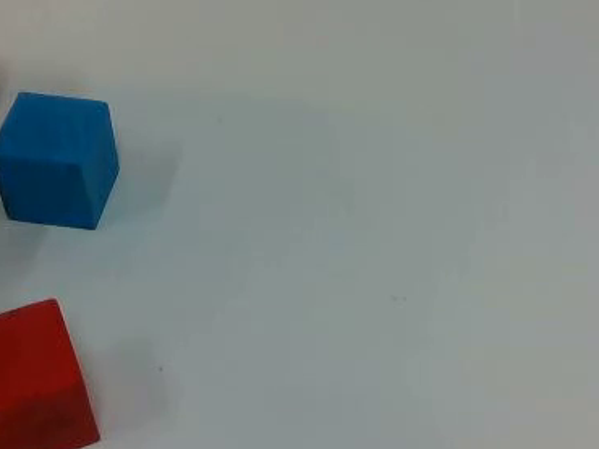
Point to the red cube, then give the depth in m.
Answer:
(21,386), 0.395 m

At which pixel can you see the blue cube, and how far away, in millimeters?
(54, 159), 489 millimeters

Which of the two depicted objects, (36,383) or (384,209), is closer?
(36,383)

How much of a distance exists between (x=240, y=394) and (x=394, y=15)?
1.012 ft

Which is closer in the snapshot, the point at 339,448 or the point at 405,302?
the point at 339,448

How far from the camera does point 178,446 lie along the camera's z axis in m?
0.431

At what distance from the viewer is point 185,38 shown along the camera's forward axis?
638mm

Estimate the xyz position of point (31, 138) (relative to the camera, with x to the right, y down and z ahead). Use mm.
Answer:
(-135, -43, 500)

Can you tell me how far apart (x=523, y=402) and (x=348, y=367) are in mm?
81

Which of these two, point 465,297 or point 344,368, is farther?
point 465,297

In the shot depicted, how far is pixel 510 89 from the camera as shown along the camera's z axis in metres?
0.601

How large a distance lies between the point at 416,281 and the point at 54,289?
183 millimetres

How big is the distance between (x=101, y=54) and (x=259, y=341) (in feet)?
0.816

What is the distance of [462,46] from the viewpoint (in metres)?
0.632

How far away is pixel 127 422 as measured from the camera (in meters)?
0.439

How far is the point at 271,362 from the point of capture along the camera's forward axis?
462 millimetres

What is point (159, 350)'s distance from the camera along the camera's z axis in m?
0.467

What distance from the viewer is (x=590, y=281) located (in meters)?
0.497

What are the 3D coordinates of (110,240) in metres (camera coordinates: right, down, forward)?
(-0.099, 0.008, 0.516)
